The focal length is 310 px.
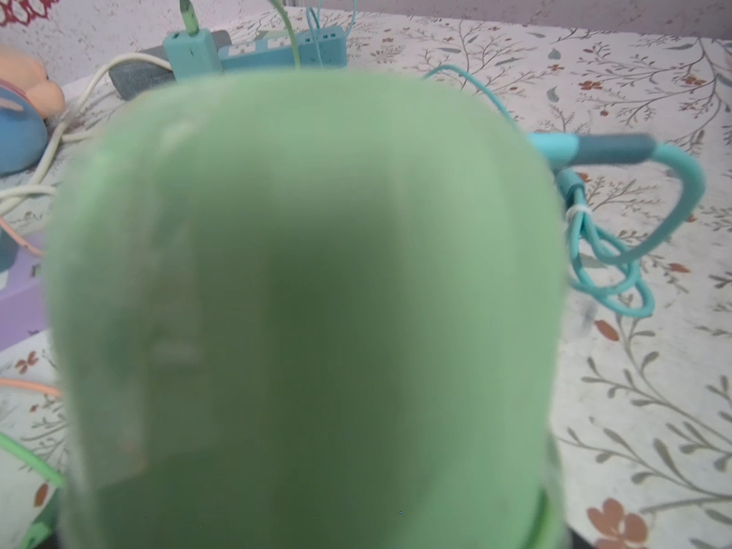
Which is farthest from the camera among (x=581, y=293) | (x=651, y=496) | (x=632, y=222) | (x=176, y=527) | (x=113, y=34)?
(x=113, y=34)

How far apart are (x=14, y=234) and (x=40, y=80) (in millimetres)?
274

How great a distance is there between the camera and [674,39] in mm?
368

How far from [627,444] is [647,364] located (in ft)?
0.13

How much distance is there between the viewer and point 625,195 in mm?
225

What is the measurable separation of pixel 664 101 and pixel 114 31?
0.67 m

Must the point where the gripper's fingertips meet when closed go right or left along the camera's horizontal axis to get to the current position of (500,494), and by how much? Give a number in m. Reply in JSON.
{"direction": "right", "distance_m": 0.039}

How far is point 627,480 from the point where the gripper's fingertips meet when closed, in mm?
113

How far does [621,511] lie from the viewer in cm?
12.1

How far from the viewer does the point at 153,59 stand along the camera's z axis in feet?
1.10

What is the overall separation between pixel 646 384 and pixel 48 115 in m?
0.50

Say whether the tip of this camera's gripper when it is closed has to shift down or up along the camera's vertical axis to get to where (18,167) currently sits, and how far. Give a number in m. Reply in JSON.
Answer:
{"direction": "up", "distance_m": 0.146}

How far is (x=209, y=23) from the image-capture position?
0.52 metres

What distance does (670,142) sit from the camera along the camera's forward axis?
0.26 meters

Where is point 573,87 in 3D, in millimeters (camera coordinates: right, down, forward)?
(188, -162, 315)

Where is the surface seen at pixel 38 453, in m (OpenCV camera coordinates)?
(-0.149, 0.077, 0.120)

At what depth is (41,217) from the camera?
8.59 inches

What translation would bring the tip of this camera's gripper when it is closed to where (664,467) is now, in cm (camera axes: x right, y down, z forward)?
(12.1, 1.6, 3.5)

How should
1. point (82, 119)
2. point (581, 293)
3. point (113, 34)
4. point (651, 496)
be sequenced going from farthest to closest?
point (113, 34), point (82, 119), point (581, 293), point (651, 496)

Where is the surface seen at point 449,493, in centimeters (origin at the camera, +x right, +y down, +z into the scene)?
(1.8, 4.6, 7.3)

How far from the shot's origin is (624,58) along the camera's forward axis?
1.138 ft

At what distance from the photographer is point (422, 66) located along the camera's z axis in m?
0.36

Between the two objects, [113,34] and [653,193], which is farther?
[113,34]

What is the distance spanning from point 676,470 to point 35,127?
473mm

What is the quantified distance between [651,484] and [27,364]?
0.945 feet
